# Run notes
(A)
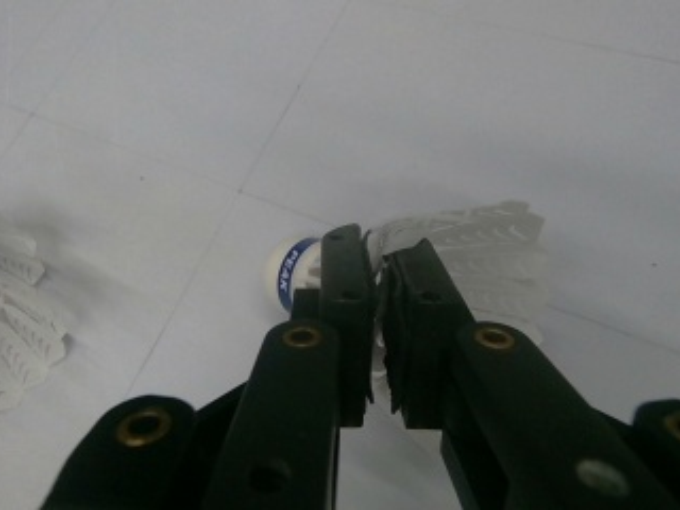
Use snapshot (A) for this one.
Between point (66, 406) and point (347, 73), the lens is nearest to point (66, 406).
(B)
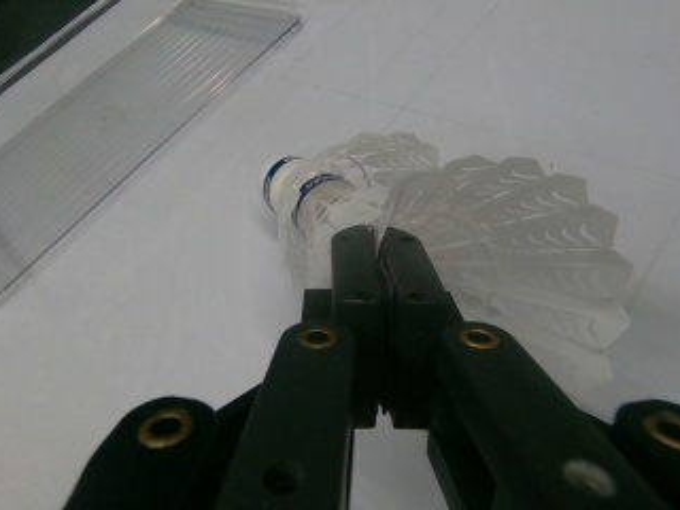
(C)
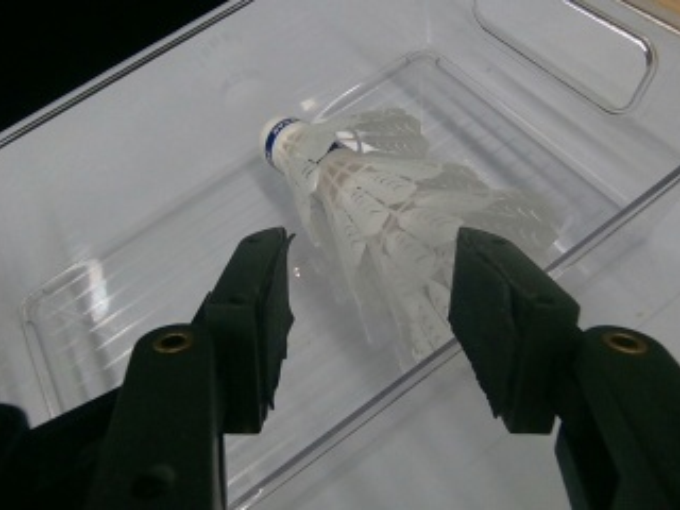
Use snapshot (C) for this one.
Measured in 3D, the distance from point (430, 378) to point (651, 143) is 5.9 in.
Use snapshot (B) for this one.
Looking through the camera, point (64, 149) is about 12.0 in away.
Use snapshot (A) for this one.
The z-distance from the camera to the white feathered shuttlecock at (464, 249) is 5.3 in.
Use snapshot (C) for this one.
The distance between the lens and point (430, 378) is 7.1 in.
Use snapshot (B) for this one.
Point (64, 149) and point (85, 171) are 1.7 in apart.
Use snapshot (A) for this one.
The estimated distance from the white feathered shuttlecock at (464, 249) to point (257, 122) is 4.0 in.
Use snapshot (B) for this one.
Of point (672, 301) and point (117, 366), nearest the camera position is point (672, 301).
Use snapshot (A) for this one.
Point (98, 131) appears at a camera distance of 8.0 in.
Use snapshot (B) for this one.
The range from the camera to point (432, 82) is 8.9 in.
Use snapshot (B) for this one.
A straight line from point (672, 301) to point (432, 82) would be 5.6 in long.
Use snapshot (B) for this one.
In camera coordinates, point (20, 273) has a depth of 9.6 in.
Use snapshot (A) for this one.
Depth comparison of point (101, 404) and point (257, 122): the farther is point (257, 122).
